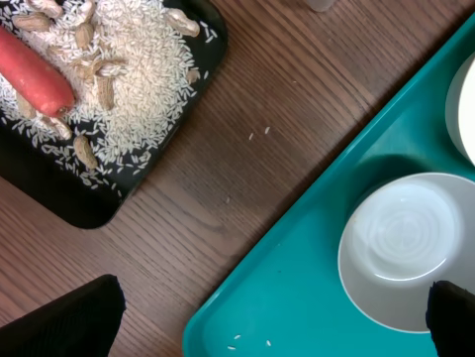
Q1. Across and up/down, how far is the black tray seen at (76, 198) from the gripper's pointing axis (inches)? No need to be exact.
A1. left 6 inches, then down 2 inches

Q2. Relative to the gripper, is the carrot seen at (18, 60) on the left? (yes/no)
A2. yes

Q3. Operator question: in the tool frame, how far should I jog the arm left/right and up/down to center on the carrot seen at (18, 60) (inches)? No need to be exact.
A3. left 7 inches, then up 2 inches

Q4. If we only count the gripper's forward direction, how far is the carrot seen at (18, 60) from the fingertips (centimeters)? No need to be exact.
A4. roughly 17 centimeters

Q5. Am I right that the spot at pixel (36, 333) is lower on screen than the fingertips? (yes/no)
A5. yes

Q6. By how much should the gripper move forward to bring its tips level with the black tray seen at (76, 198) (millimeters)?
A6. roughly 158 millimeters

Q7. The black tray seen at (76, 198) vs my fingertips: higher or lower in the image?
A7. higher

